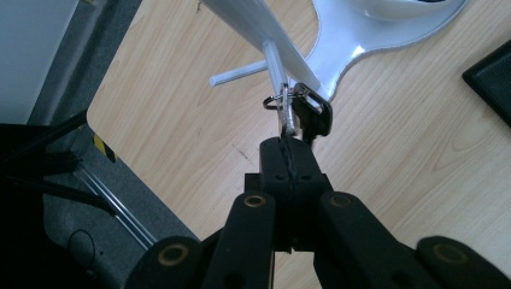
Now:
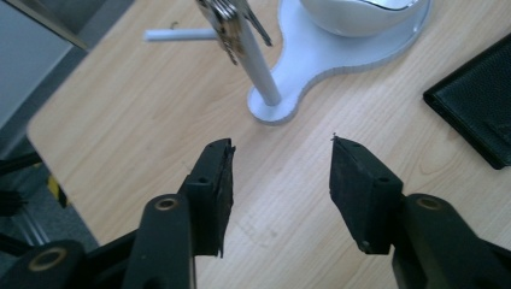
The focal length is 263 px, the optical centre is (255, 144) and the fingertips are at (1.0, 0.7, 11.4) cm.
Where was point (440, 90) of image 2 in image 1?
[480, 72]
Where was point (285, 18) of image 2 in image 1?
[319, 1]
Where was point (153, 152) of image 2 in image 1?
[204, 137]
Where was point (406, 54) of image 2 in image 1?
[449, 28]
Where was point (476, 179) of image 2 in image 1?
[506, 154]
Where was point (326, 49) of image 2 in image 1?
[363, 32]
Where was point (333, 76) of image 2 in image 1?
[370, 56]
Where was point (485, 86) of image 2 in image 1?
out of view
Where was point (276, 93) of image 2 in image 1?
[313, 80]
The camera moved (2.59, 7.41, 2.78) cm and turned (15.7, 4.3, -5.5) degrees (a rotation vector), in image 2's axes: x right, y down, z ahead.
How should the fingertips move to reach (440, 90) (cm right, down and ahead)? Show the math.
Same point in image 1: (480, 72)
Lens distortion: small
Corrected for the turn = (480, 72) rotated by (-15.7, -4.3, 5.5) degrees = (445, 167)
Parallax in y = 167 - 90 = 77 px
Pixels from centre = 167 - 144 = 23 px
Depth = (focal length · move down - pixels from centre · move ahead) / parallax = (263 · 7.41 - 23 · 2.78) / 77 = (1948.83 - 63.94) / 77 = 1884.89 / 77 = 24.5 cm
Right of the camera ≈ 17.4 cm
Down from the camera ≈ -5.1 cm
From the fingertips = (right, down, depth) - fingertips = (17.4, -5.1, 24.5) - (1.0, 0.7, 11.4) = (16.4, -5.8, 13.1) cm
Would the fingertips close on that exact spot? no
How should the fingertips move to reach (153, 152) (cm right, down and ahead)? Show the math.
Same point in image 1: (204, 137)
Lens distortion: small
Corrected for the turn = (204, 137) rotated by (-15.7, -4.3, 5.5) degrees = (179, 205)
Parallax in y = 205 - 152 = 53 px
Pixels from centre = 205 - 144 = 61 px
Depth = (focal length · move down - pixels from centre · move ahead) / parallax = (263 · 7.41 - 61 · 2.78) / 53 = (1948.83 - 169.58) / 53 = 1779.25 / 53 = 33.6 cm
Right of the camera = (x - centre x) · depth / focal length = (153 - 255) · 33.6 / 263 = -13.0 cm
Down from the camera = (y - centre y) · depth / focal length = (152 - 144) · 33.6 / 263 = 1.0 cm
From the fingertips = (right, down, depth) - fingertips = (-13.0, 1.0, 33.6) - (1.0, 0.7, 11.4) = (-14.0, 0.3, 22.2) cm
Would the fingertips close on that exact spot? no
